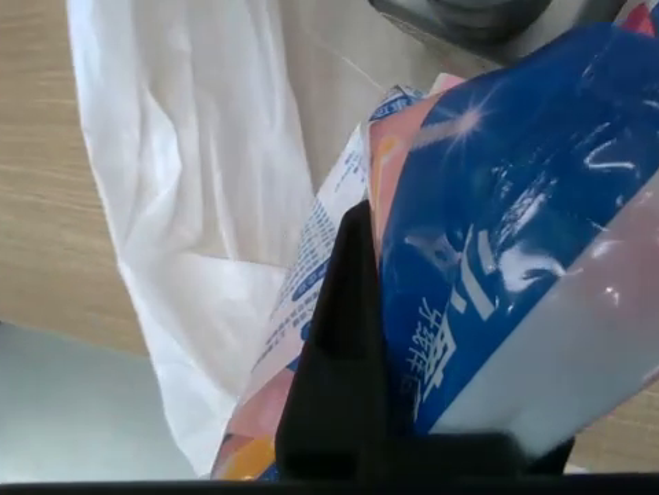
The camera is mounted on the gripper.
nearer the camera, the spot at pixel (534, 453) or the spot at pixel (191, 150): the spot at pixel (534, 453)
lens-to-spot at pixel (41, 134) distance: 30.2 cm
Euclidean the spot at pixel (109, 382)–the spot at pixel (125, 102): 149.0 cm
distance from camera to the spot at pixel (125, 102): 19.0 cm
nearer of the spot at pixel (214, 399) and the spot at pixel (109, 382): the spot at pixel (214, 399)
